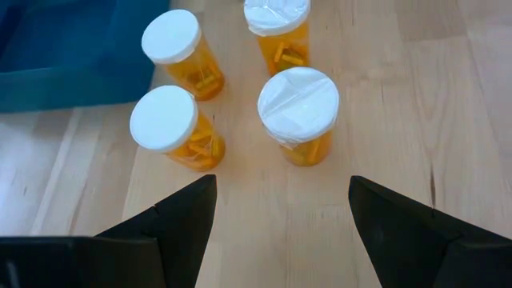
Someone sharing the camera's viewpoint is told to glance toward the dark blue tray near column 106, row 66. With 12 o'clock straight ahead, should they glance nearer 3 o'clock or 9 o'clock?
9 o'clock

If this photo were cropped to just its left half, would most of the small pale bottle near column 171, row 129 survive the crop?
yes

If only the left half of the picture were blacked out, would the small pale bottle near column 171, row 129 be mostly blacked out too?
yes

